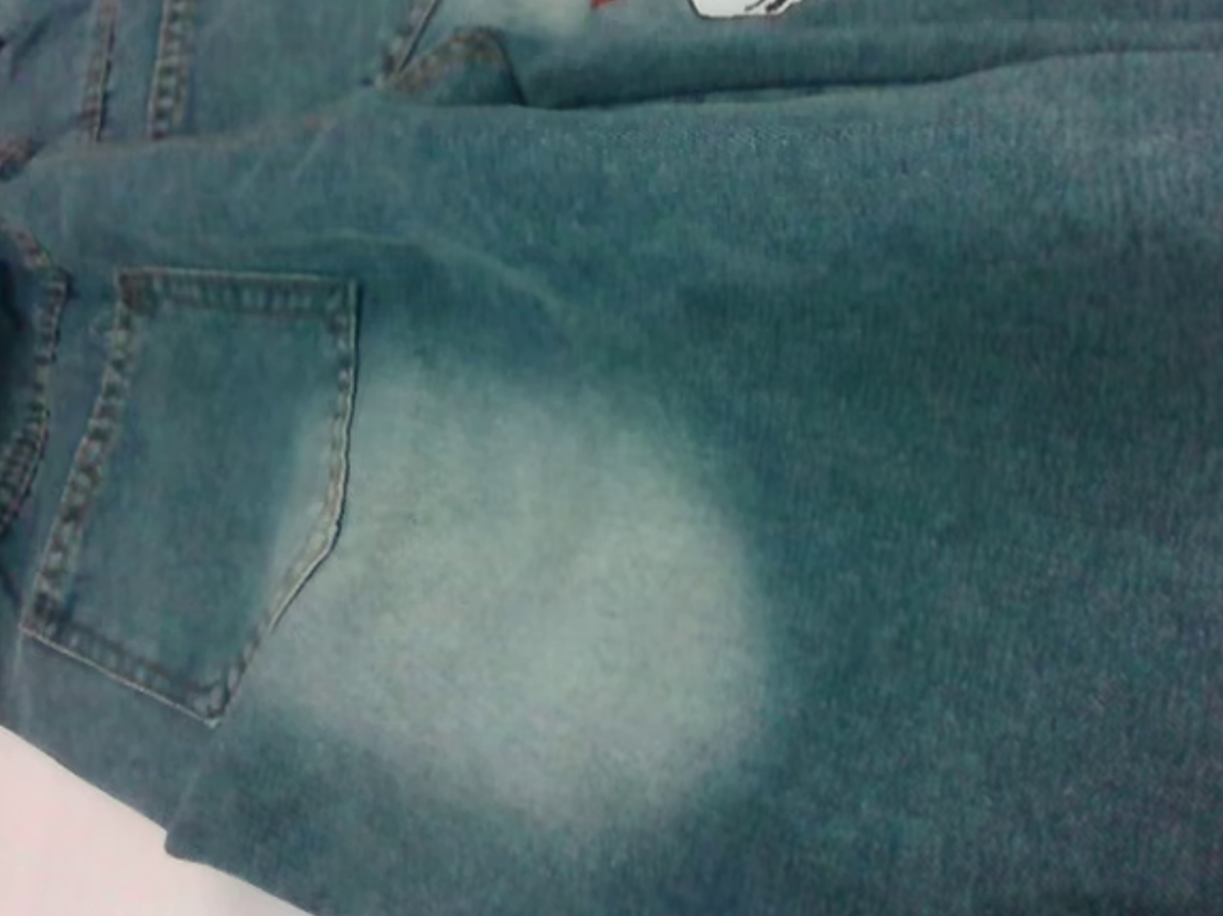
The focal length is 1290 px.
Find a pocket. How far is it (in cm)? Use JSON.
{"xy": [203, 462], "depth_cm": 34.7}
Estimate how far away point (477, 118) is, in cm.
26.6
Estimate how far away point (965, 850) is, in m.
0.212
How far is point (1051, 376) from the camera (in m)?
0.215
